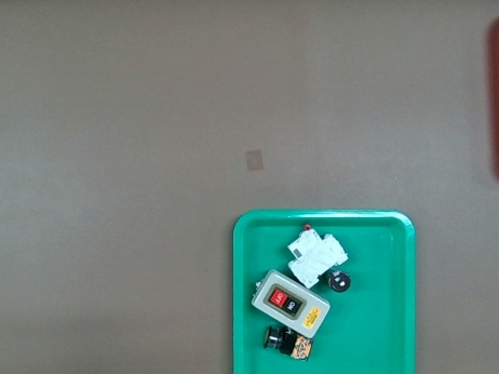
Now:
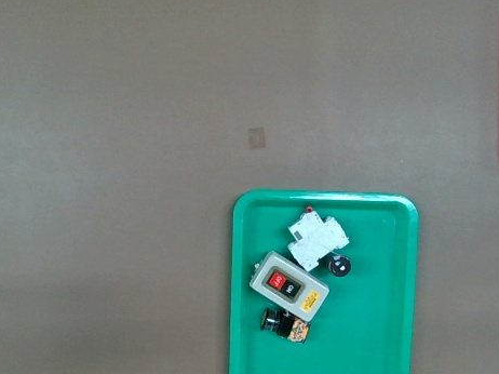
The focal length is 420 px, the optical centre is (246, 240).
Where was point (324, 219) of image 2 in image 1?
[322, 237]
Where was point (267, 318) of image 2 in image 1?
[270, 336]
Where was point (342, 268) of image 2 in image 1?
[342, 284]
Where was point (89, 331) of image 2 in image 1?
[93, 354]
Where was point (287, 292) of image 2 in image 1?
[289, 309]
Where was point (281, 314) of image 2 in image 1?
[283, 331]
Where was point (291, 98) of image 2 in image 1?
[286, 121]
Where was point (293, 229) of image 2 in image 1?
[292, 247]
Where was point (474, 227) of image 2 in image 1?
[471, 240]
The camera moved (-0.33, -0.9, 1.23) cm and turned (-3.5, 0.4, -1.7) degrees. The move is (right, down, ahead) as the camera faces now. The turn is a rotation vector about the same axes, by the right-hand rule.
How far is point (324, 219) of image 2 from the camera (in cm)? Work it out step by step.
Same point in image 1: (322, 237)
Lens distortion: small
Corrected for the turn = (322, 237) rotated by (3.5, -0.4, 1.7) degrees = (320, 214)
Disparity in y = 214 - 219 = -5 px, too small to triangulate
Estimated depth ≈ 61.3 cm
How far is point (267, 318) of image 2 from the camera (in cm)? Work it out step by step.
Same point in image 1: (270, 336)
Lens distortion: small
Corrected for the turn = (270, 336) rotated by (3.5, -0.4, 1.7) degrees = (264, 310)
Disparity in y = 310 - 318 = -8 px, too small to triangulate
Estimated depth ≈ 59.3 cm
